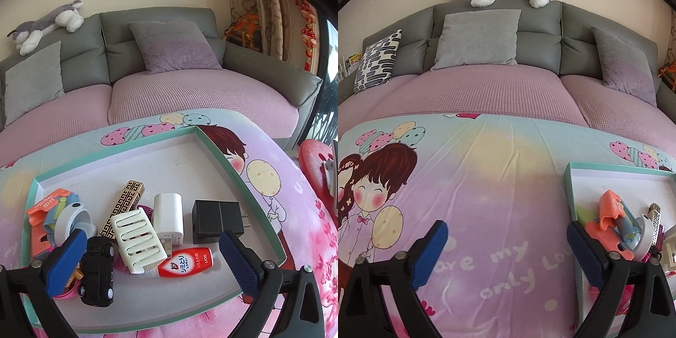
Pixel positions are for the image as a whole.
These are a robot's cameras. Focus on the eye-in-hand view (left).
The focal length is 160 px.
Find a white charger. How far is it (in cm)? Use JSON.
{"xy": [168, 215], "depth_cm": 13.9}
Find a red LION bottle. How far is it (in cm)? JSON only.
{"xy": [185, 263], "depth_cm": 13.2}
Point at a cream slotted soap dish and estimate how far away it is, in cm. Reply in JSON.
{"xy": [138, 239], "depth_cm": 11.9}
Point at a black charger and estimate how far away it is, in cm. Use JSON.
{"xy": [216, 221], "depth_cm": 14.4}
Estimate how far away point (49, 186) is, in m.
0.239
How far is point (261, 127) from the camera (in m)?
0.445
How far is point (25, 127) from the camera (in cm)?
45.2
